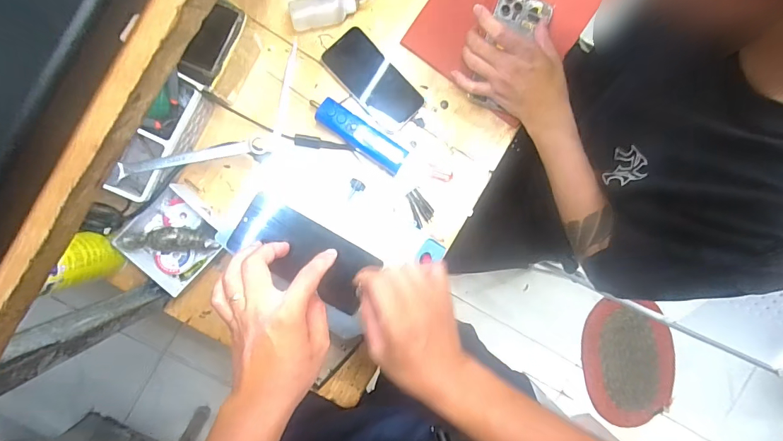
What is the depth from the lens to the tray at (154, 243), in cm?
51.3
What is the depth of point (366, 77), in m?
0.54
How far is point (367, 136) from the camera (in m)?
0.52
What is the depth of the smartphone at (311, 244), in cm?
42.3
